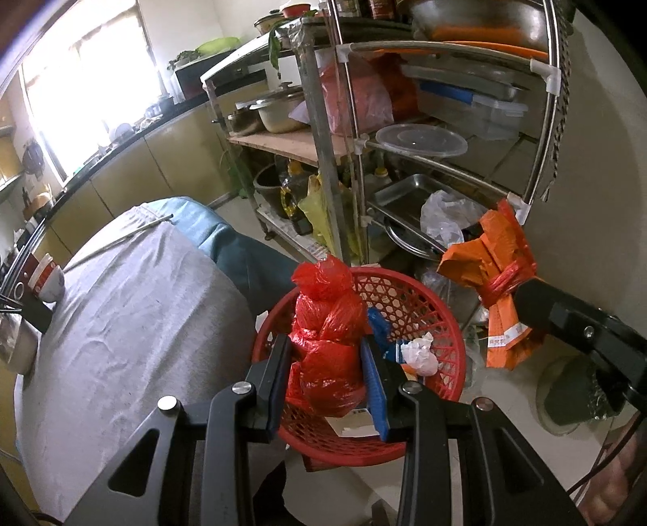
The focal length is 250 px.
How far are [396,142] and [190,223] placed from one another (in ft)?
1.255

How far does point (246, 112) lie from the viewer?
0.709 m

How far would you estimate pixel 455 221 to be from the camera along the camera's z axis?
0.442m

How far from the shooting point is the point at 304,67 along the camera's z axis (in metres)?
0.305

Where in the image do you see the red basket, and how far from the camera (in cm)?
[437,323], 27.5 cm

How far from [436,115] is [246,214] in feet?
4.135

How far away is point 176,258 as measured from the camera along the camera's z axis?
1.047 feet

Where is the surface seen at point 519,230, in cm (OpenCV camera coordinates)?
(8.8, -2.1, 8.4)

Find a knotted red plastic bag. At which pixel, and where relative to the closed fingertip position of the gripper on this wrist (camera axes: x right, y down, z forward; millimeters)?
(327, 344), offset (3, -4, -19)

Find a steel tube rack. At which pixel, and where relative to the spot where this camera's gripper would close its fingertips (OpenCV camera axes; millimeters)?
(356, 141), offset (63, -286, 276)

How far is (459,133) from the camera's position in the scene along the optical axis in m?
0.431

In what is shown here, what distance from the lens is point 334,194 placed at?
511mm

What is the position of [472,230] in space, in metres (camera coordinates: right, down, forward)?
(0.276, -0.087, 0.395)

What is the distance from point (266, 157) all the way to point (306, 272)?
118.6 cm

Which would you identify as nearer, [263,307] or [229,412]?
[229,412]

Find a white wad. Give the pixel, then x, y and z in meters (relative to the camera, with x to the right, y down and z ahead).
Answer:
(420, 352), at (0.114, 0.086, 0.265)

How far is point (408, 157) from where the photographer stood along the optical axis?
0.346 metres

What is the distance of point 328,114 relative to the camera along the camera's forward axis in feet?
1.387

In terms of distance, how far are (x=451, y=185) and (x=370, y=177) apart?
261mm

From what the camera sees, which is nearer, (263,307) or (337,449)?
(337,449)

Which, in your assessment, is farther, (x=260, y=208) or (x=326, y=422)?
(x=260, y=208)
